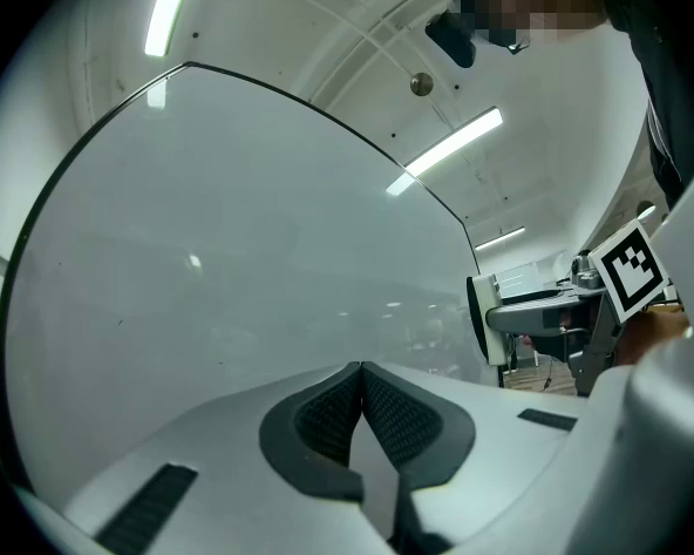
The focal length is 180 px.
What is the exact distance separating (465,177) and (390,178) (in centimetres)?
368.8

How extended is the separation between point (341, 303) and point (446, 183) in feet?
12.91

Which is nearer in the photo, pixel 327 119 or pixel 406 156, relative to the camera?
pixel 327 119

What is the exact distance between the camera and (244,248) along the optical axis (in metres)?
0.18

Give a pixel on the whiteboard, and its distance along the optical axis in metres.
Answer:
[213,276], 0.151 metres

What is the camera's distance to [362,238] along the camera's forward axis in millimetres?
299

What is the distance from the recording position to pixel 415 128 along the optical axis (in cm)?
198.8

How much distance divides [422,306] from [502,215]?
18.304 ft

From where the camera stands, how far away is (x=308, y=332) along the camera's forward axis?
19.4 cm

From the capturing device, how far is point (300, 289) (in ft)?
0.67

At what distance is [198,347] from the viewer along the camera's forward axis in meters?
0.12

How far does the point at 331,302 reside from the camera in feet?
0.73

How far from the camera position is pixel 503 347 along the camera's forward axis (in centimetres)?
14.9

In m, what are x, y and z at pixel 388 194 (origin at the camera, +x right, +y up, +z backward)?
(0.104, 0.211, -0.416)

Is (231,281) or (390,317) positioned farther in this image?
(390,317)

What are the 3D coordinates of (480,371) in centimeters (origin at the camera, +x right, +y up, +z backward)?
(48.3, -34.4, -50.2)

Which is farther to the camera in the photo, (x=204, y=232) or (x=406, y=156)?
(x=406, y=156)

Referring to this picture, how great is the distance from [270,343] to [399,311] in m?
0.22
